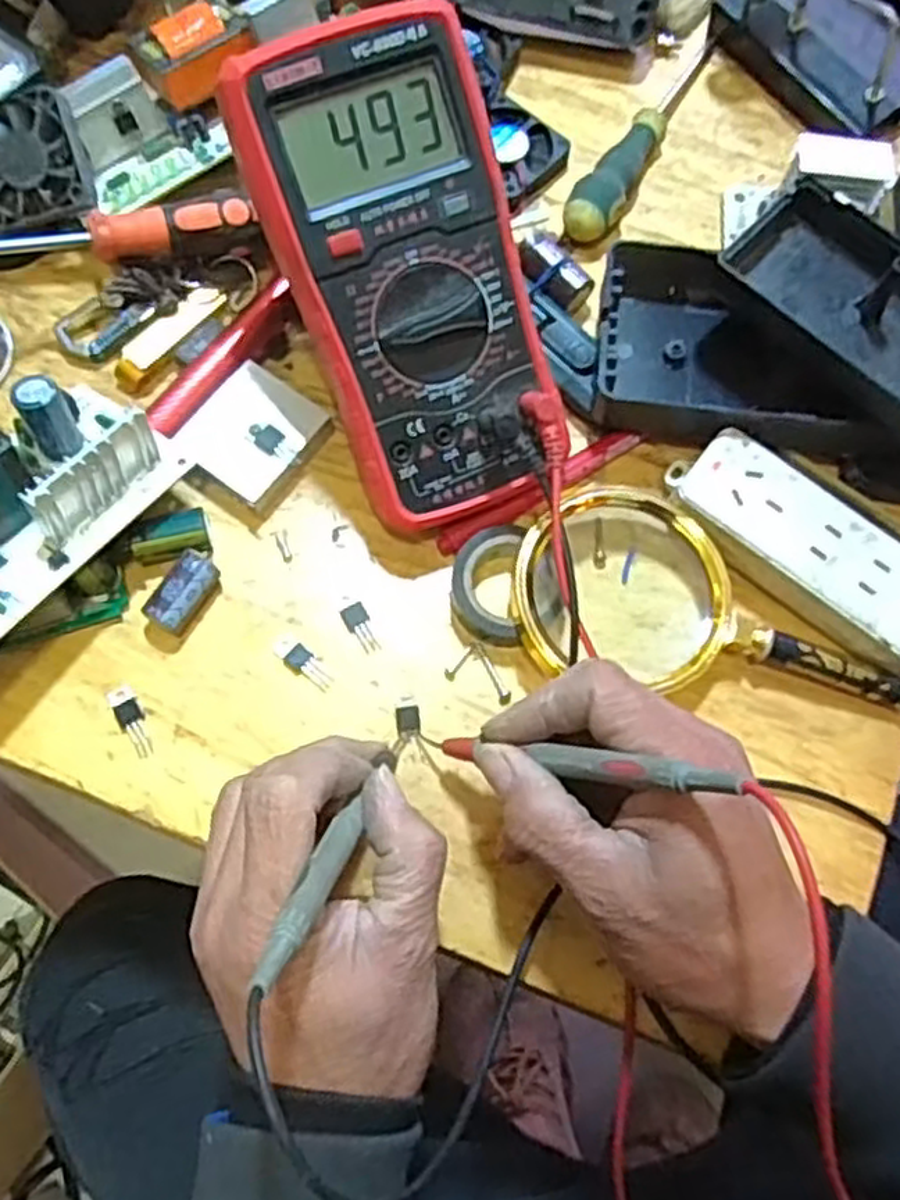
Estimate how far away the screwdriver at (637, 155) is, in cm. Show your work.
Opposite edges: (711, 39), (567, 245)
Physical size across the line of sight ~ 12.7 cm
Size in pixels = sqrt((711 - 567)**2 + (245 - 39)**2) = 251 px
Focal length ~ 950 px
Depth = focal length * physical size / size in pixels = 950 * 12.7 / 251 = 48.1 cm
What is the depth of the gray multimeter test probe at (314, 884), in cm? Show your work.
Opposite edges: (362, 798), (257, 993)
Physical size across the line of sight ~ 7.5 cm
Size in pixels = sqrt((362 - 257)**2 + (993 - 798)**2) = 221 px
Depth = focal length * physical size / size in pixels = 950 * 7.5 / 221 = 32.2 cm
